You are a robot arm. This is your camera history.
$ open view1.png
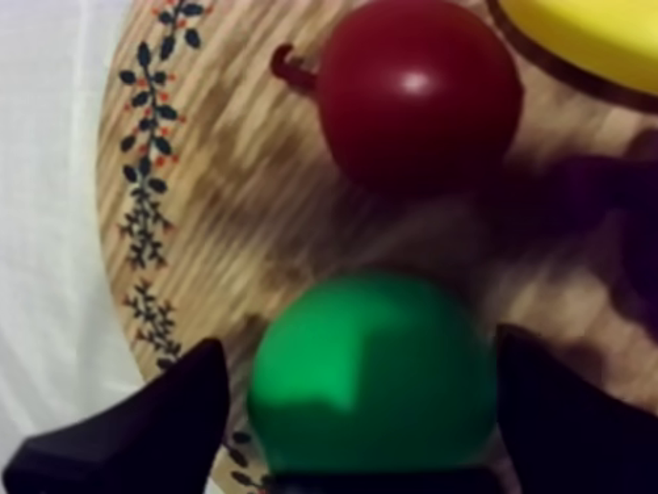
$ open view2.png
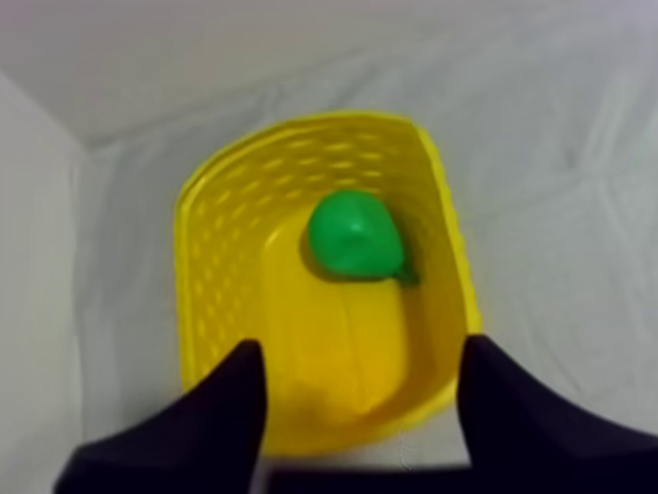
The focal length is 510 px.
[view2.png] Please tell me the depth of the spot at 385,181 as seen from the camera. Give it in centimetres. 42.5 cm.
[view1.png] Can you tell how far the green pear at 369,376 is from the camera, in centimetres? 10.5 cm.
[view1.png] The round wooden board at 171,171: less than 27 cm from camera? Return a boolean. True
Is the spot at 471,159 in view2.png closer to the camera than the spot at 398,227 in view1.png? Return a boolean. False
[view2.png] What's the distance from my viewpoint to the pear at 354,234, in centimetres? 39.8 cm.
